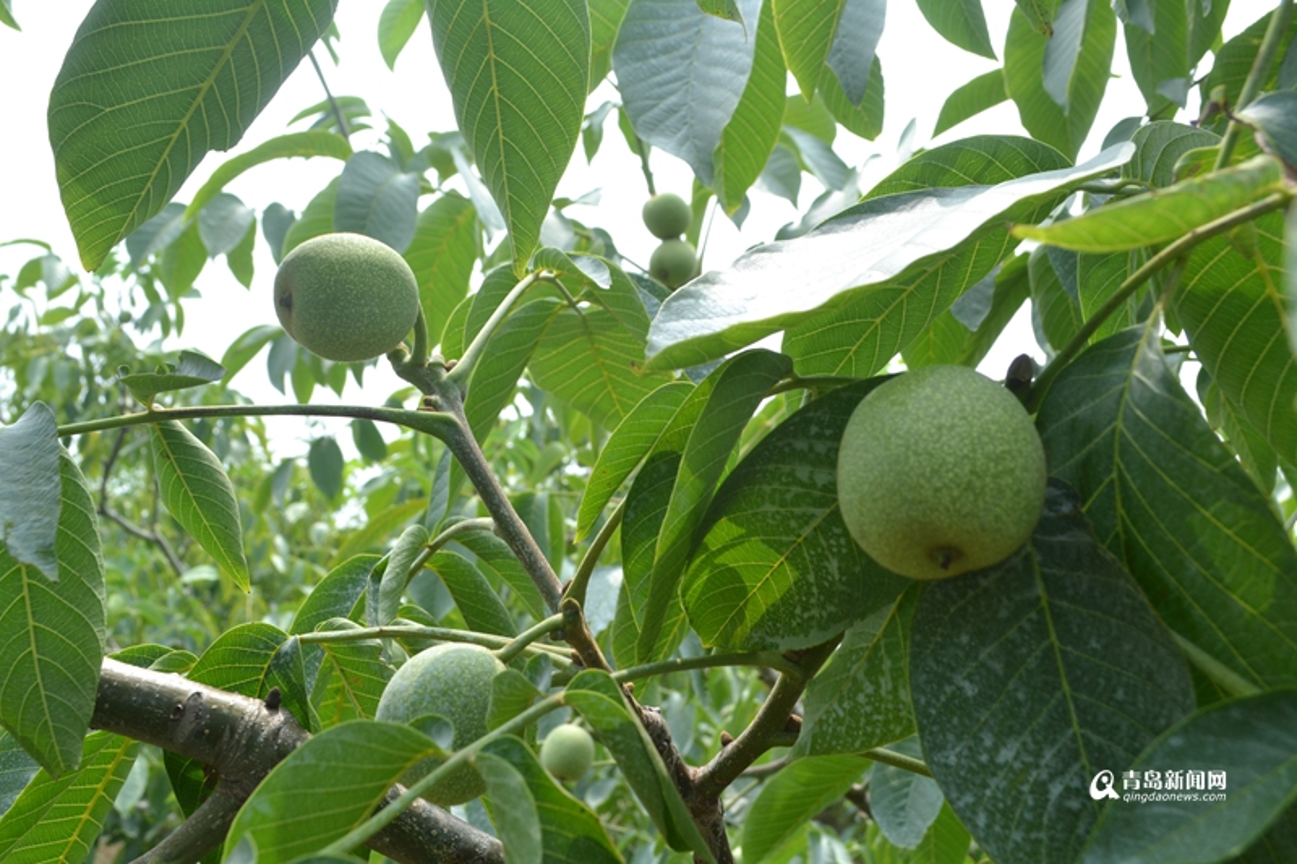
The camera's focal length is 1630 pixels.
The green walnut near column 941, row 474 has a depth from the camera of 361 mm.
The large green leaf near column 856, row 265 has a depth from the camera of 354 mm.
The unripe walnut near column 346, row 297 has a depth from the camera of 499 mm.
